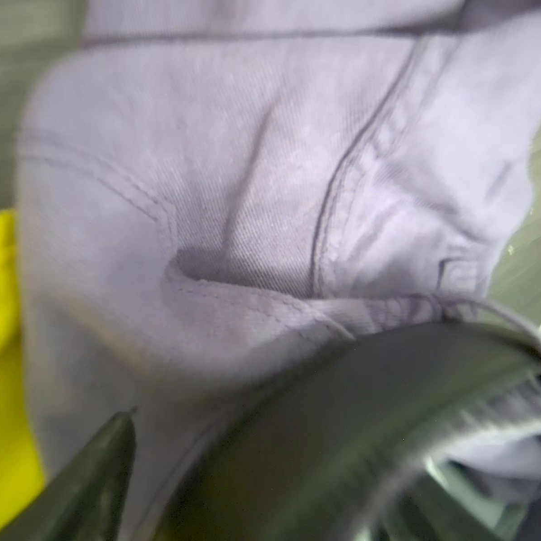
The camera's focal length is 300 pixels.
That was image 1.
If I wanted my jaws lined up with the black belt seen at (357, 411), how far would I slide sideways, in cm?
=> 2.9 centimetres right
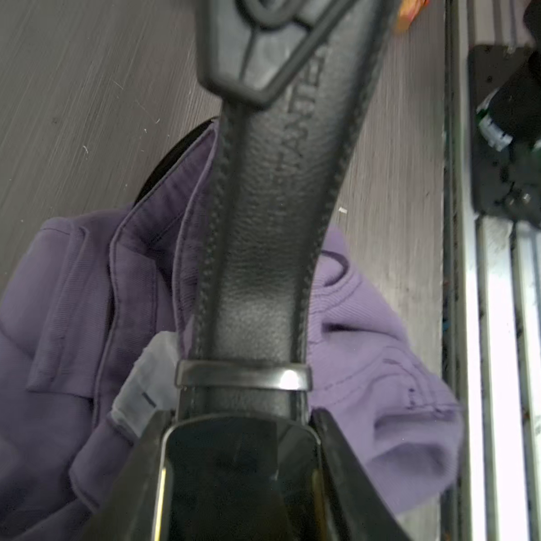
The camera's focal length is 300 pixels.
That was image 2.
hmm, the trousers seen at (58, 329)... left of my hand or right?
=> left
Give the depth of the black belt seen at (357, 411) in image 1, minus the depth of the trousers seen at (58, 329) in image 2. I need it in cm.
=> -14.6 centimetres
